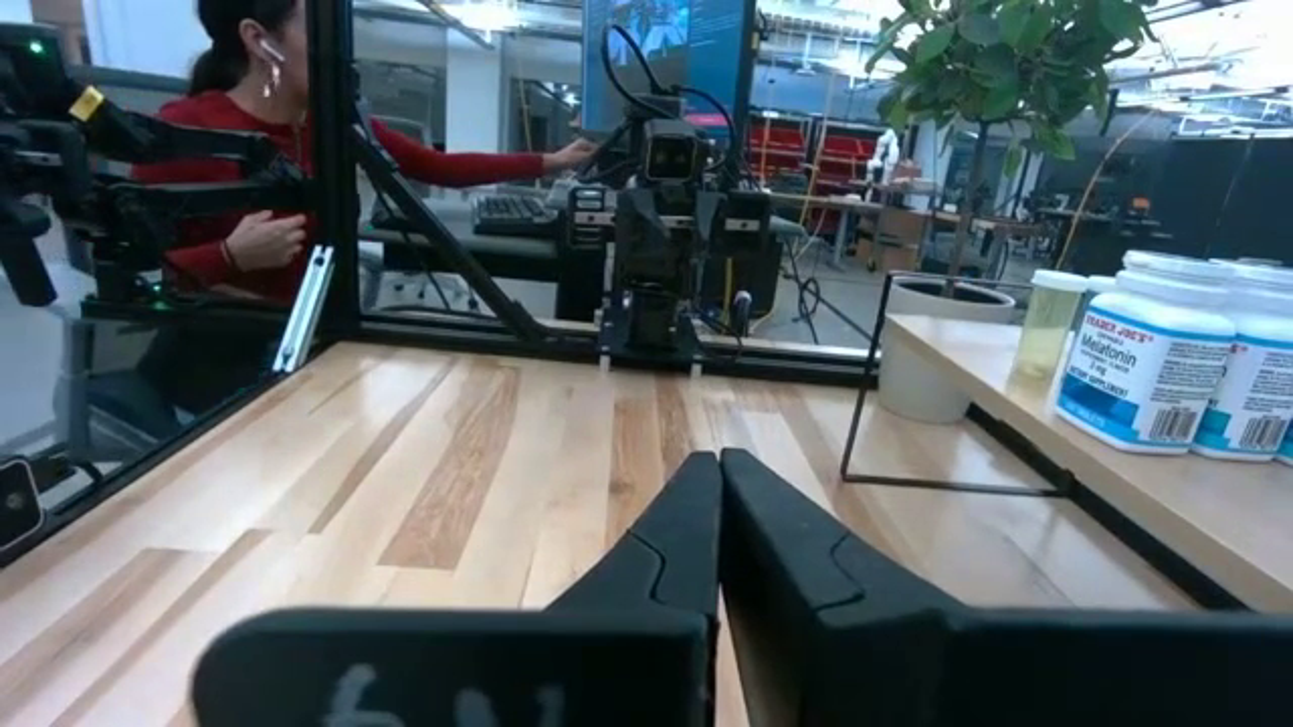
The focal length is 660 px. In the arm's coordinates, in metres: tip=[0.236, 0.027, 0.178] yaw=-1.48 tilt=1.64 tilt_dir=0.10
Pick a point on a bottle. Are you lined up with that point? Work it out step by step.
Bottle: pixel (1156, 336)
Spot straight below the gripper: below the picture
Offset right in the picture ≈ 0.209 m
Offset up in the picture ≈ 0.178 m
Picture right, in the arm's axes = (cos(yaw), sin(yaw)) = (cos(-1.48), sin(-1.48)) = (0.091, -0.996)
Picture up, in the arm's axes = (-sin(yaw), cos(yaw)) = (0.996, 0.091)
Move = offset right × picture right + offset up × picture up = 0.209 × (0.091, -0.996) + 0.178 × (0.996, 0.091) = (0.196, -0.192) m
New position = tip + move = (0.236, 0.027) + (0.196, -0.192) = (0.432, -0.165) m
Length of the move = √(0.196² + (-0.192)²) = 0.274 m
Lined up (within 0.02 m)? 0.274 ≥ 0.02, so no
